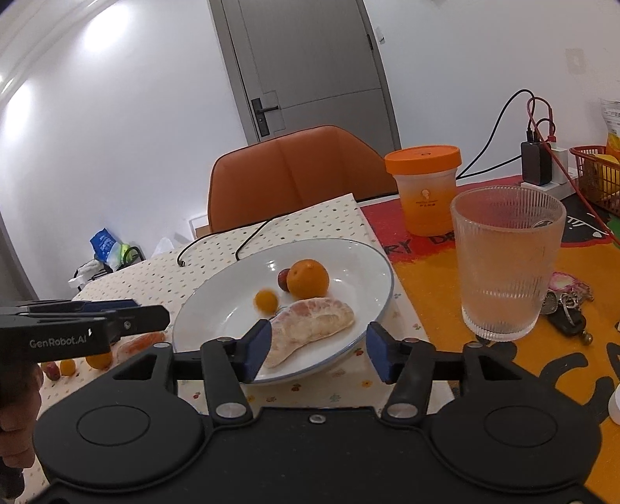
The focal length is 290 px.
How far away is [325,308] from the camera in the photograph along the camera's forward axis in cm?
24.6

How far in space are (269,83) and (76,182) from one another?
1.582 meters

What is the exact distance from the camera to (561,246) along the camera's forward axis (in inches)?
9.89

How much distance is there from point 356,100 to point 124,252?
1785mm

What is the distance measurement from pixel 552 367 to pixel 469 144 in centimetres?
99.4

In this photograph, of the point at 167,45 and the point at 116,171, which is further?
the point at 116,171

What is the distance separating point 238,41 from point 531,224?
1.801 meters

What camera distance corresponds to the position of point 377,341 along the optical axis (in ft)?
0.349

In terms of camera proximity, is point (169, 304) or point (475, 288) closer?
point (475, 288)

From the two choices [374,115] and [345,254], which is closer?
[345,254]

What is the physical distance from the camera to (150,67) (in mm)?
1374

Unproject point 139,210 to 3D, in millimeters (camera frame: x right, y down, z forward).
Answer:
(-1177, -289, 1757)

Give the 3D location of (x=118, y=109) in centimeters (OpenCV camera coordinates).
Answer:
(-127.6, -94.7, 146.2)

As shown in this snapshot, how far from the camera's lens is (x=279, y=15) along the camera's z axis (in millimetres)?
1303

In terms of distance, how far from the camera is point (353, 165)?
2.377ft

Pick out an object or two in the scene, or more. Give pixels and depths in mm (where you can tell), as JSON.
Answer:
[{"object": "orange-lidded cup", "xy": [427, 190], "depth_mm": 333}, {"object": "peeled pomelo segment", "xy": [313, 327], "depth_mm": 235}, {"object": "red basket", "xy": [599, 174]}, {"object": "small round orange fruit", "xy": [266, 300], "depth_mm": 280}, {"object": "ribbed glass", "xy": [505, 268]}, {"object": "dark red fruit", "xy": [283, 279], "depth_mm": 306}]

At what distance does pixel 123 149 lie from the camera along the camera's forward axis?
157.8 cm

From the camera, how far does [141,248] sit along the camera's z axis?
1.865m
